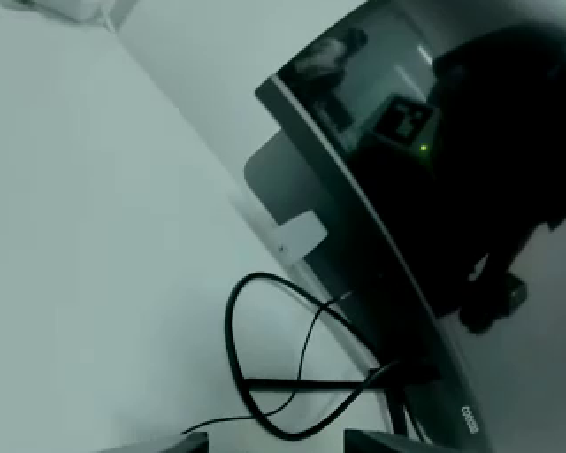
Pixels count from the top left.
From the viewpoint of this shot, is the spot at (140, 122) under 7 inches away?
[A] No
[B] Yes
A
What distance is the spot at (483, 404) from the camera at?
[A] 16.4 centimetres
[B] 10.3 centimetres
A
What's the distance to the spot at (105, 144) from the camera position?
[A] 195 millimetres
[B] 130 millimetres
A
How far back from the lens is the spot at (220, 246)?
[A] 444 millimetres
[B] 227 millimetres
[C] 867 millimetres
B
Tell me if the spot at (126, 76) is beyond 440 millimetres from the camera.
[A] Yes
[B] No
B
